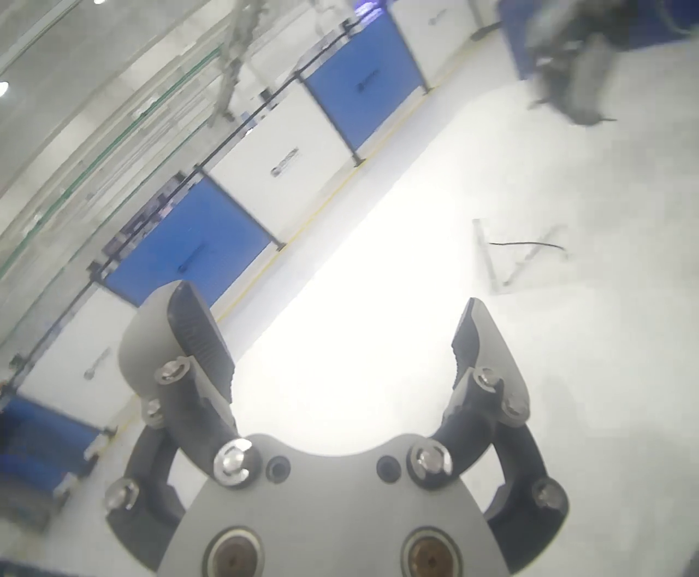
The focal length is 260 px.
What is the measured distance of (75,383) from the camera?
254.7cm

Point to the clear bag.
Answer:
[518, 256]

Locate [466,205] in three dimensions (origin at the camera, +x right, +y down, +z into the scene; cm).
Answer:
(20.9, -13.8, 42.8)

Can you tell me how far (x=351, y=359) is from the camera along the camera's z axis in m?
0.38

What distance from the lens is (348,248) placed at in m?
0.58

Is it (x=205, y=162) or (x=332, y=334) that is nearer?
(x=332, y=334)

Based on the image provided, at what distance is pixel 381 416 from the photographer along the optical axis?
0.29m

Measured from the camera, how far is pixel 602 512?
0.475 ft

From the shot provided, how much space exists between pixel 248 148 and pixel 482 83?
2.41 meters

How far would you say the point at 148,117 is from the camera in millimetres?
4609

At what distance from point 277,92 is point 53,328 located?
3337 millimetres

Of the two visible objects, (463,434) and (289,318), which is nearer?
(463,434)

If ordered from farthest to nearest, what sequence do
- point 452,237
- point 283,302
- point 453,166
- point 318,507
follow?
point 283,302 → point 453,166 → point 452,237 → point 318,507

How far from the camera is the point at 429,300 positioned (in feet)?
1.16

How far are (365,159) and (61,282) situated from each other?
5.21m

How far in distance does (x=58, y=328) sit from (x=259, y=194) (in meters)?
2.44

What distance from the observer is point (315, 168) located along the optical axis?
311.2cm

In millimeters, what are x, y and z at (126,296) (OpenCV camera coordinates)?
(-2165, 81, 2566)
